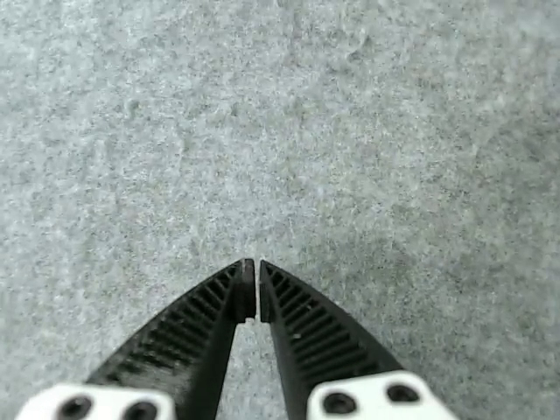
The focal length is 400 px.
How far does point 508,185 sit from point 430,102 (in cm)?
4.4

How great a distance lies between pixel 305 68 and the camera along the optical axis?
181 millimetres

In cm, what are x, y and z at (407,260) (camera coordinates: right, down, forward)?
(5.1, 2.0, 14.9)

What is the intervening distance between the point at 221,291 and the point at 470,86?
128 millimetres

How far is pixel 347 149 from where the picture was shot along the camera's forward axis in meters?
0.166

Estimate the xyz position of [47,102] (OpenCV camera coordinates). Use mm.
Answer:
(-117, -54, 210)

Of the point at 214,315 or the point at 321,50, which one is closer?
the point at 214,315

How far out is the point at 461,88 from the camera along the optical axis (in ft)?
0.532

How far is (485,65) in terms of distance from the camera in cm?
16.3

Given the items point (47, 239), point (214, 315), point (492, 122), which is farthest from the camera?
point (47, 239)

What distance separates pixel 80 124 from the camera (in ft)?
0.659

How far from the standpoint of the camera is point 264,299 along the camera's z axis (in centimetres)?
12.0

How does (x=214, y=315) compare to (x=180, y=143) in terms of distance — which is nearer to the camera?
(x=214, y=315)

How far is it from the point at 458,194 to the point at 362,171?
1.45 inches

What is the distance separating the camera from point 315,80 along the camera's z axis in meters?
0.178

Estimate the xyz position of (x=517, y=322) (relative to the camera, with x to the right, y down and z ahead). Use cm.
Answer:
(8.4, 3.9, 13.5)

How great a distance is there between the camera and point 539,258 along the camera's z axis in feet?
0.456

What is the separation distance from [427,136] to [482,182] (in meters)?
0.027

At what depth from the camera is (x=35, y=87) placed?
0.215m

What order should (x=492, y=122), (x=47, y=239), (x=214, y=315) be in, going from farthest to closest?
(x=47, y=239) > (x=492, y=122) > (x=214, y=315)

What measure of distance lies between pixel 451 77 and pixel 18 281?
210 millimetres

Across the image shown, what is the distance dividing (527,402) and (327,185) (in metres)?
0.100
